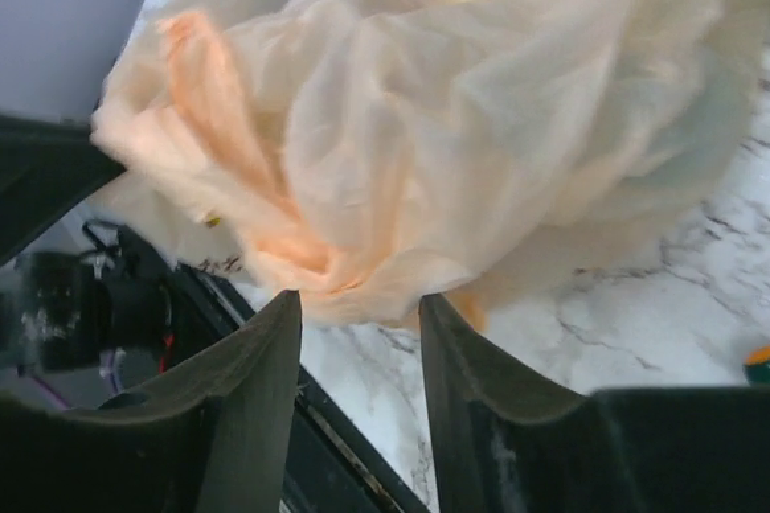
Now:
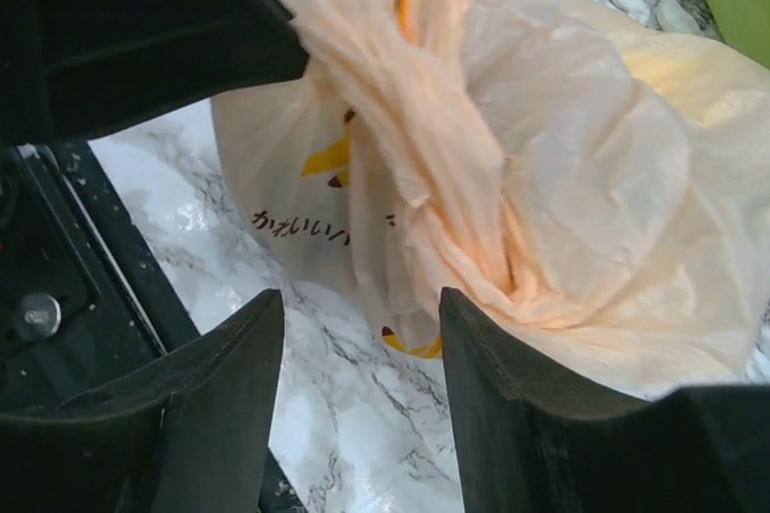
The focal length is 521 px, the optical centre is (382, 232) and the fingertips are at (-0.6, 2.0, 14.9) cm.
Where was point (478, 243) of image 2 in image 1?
[279, 241]
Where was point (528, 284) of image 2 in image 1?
[333, 255]
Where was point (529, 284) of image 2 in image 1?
[333, 254]
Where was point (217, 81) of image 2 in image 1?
[77, 189]
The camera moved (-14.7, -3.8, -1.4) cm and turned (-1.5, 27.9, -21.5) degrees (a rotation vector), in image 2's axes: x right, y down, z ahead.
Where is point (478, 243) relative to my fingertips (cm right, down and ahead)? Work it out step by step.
Match in image 1: (279, 241)
Lens distortion: small
Corrected for the turn = (279, 241) rotated by (1.5, -27.9, 21.5) degrees = (-25, 123)
Parallax in x = -25 - 478 = -503 px
Pixels from centre = -25 - 382 = -407 px
Depth = (focal length * move right - pixels from centre * move ahead) / parallax = (521 * (-14.7) - (-407) * (-1.4)) / (-503) = (-7658.7 - 569.8) / (-503) = -8228.5 / (-503) = 16.4 cm
Right of the camera = (x - centre x) * depth / focal length = (478 - 382) * 16.4 / 521 = 3.0 cm
Down from the camera = (y - centre y) * depth / focal length = (243 - 232) * 16.4 / 521 = 0.3 cm
From the fingertips = (right, down, depth) - fingertips = (3.0, 0.3, 16.4) - (-0.6, 2.0, 14.9) = (3.6, -1.7, 1.5) cm
Would closing now pinch that exact spot? no
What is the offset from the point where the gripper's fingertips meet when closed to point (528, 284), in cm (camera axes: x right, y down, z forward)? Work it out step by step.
Match in image 1: (333, 255)
Lens distortion: small
Corrected for the turn = (333, 255) rotated by (1.5, -27.9, 21.5) degrees = (44, 167)
Parallax in x = 44 - 528 = -484 px
Pixels from centre = 44 - 382 = -338 px
Depth = (focal length * move right - pixels from centre * move ahead) / parallax = (521 * (-14.7) - (-338) * (-1.4)) / (-484) = (-7658.7 - 473.2) / (-484) = -8131.9 / (-484) = 16.8 cm
Right of the camera = (x - centre x) * depth / focal length = (528 - 382) * 16.8 / 521 = 4.7 cm
Down from the camera = (y - centre y) * depth / focal length = (284 - 232) * 16.8 / 521 = 1.7 cm
From the fingertips = (right, down, depth) - fingertips = (4.7, 1.7, 16.8) - (-0.6, 2.0, 14.9) = (5.3, -0.3, 1.9) cm
Would closing now pinch that exact spot? no
